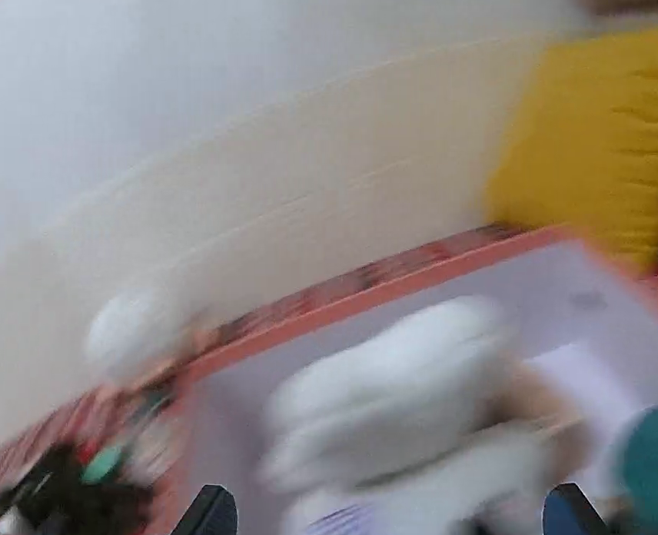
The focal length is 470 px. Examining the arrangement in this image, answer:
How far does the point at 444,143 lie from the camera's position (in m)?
0.744

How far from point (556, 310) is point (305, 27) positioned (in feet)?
1.848

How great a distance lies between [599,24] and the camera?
2.224 ft

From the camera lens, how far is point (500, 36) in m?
0.693

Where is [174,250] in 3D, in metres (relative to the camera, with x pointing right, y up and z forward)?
(-0.254, 0.034, 0.759)

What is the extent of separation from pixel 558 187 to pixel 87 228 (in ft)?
2.389

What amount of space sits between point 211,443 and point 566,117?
23.86 inches

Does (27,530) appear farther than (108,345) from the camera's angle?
No

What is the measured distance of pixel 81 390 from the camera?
0.812 meters

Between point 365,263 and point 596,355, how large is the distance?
0.483 m

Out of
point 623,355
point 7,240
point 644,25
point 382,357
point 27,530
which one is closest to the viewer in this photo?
point 382,357

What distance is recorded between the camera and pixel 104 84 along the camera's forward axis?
2.190 feet

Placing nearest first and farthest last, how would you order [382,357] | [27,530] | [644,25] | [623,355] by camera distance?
[382,357], [623,355], [27,530], [644,25]

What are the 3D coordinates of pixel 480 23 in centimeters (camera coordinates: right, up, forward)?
(22.7, 41.6, 68.5)

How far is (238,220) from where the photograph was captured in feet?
2.475

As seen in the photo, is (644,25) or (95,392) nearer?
(644,25)

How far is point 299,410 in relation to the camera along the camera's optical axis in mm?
233

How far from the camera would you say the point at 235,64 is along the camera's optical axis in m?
0.682

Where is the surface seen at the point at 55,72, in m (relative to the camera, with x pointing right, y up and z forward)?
(-0.457, 0.345, 0.650)

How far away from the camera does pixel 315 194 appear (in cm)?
75.4

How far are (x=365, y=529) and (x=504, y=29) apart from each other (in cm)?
76.7

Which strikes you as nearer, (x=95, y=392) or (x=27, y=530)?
(x=27, y=530)

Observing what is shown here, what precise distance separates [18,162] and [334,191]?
558 millimetres
